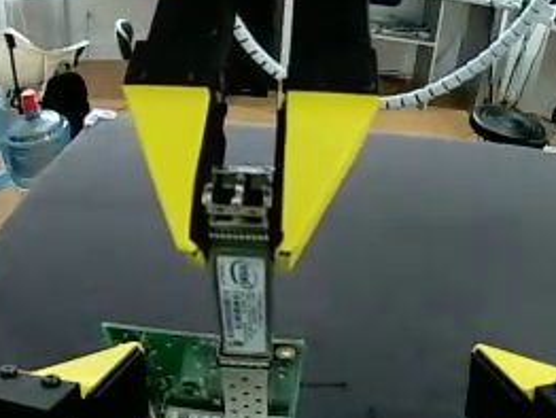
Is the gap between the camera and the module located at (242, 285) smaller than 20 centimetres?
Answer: Yep.
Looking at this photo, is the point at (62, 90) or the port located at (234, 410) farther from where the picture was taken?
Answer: The point at (62, 90).
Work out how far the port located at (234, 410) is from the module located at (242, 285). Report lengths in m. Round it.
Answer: 0.07 metres.
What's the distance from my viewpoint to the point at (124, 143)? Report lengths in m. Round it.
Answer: 0.53 metres.
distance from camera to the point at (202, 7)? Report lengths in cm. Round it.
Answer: 13 centimetres.
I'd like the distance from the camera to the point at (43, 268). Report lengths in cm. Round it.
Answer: 35 centimetres.
